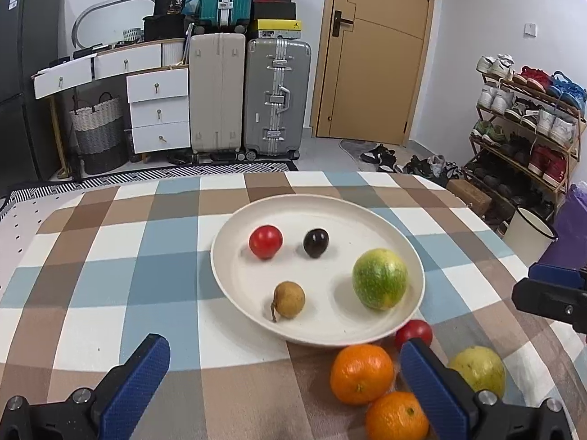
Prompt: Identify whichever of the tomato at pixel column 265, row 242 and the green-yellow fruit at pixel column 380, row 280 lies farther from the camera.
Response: the tomato

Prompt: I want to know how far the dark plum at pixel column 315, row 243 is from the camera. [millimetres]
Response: 264 mm

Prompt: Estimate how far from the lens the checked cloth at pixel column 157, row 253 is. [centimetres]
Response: 26.8 cm

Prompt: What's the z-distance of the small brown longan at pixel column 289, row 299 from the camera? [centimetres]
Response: 20.7 cm

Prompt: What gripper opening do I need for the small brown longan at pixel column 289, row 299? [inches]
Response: 1.0 in

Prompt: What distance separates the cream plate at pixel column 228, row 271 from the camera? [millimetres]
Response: 244 mm

